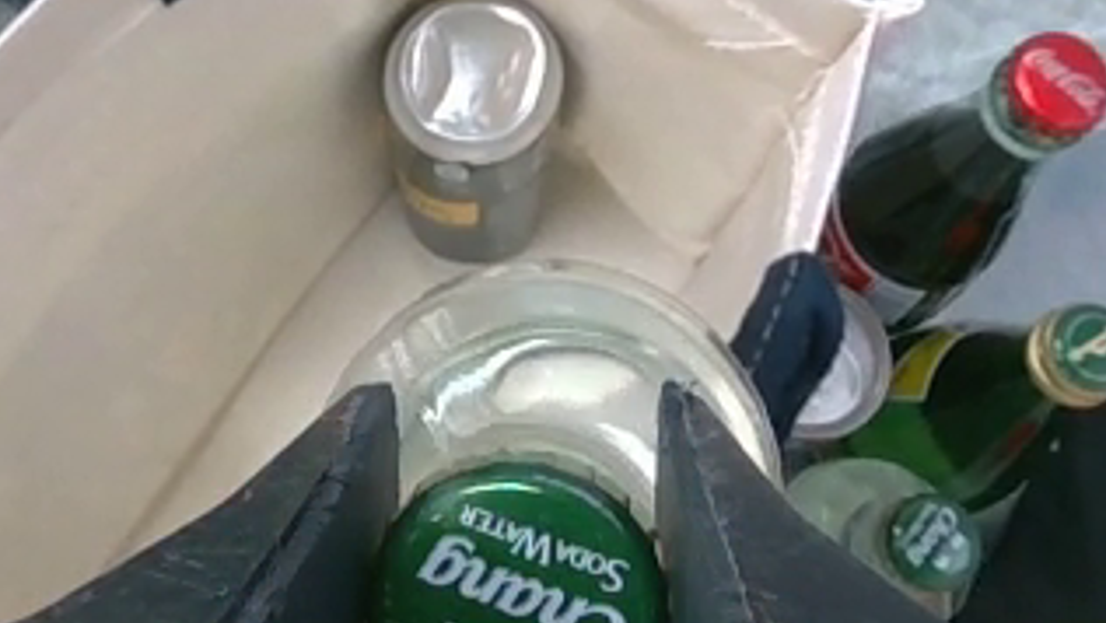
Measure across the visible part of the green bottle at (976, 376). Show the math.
Actual span ≈ 4.7 cm
Opposite edges: (933, 330), (1035, 440)
Span in pixels = √((1035 − 933)² + (440 − 330)²) = 150 px
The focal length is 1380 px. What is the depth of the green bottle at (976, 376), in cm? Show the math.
Depth = focal length × actual span ÷ span in pixels = 1380 × 4.7 ÷ 150 = 43.2 cm
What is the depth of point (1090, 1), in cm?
63.3
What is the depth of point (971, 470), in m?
0.454
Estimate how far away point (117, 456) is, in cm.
46.9
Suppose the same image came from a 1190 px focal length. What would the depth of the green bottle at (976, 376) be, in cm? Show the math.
Depth = focal length × actual span ÷ span in pixels = 1190 × 4.7 ÷ 150 = 37.3 cm
